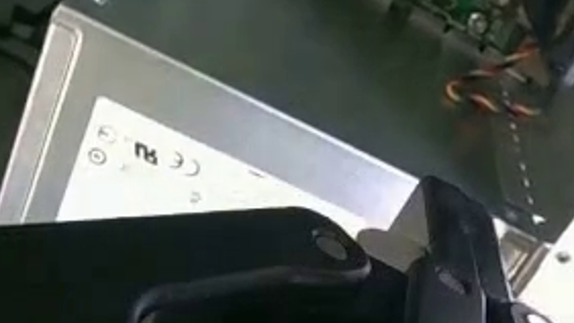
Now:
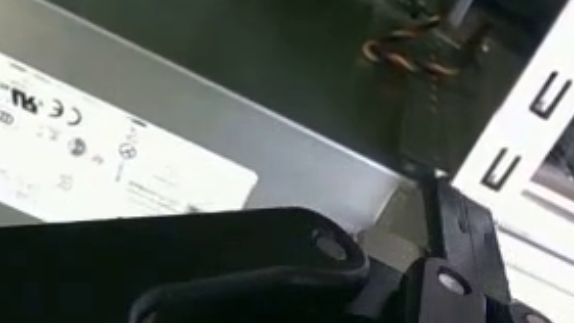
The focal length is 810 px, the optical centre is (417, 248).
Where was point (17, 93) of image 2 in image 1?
[140, 146]
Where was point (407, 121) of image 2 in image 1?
[499, 165]
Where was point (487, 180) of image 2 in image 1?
out of view
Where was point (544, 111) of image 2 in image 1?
out of view
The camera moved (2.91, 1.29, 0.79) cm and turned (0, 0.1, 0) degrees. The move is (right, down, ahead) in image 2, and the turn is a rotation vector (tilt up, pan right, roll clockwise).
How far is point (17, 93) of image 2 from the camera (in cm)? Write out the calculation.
Match in image 1: (140, 146)
Lens distortion: small
Without the rotation = (140, 146) rotated by (0, -0.1, 0) degrees = (138, 146)
Parallax in x = 138 - 17 = 121 px
Pixels from centre = 138 - 417 = -279 px
Depth = (focal length * move right - pixels from centre * move ahead) / parallax = (810 * 2.91 - (-279) * 0.79) / 121 = (2357.1 - (-220.41)) / 121 = 2577.51 / 121 = 21.3 cm
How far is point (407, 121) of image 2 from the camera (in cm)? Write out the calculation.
Match in image 1: (499, 165)
Lens distortion: small
Without the rotation = (499, 165) rotated by (0, -0.1, 0) degrees = (498, 165)
Parallax in x = 498 - 407 = 91 px
Pixels from centre = 498 - 417 = 81 px
Depth = (focal length * move right - pixels from centre * move ahead) / parallax = (810 * 2.91 - 81 * 0.79) / 91 = (2357.1 - 63.99) / 91 = 2293.11 / 91 = 25.2 cm
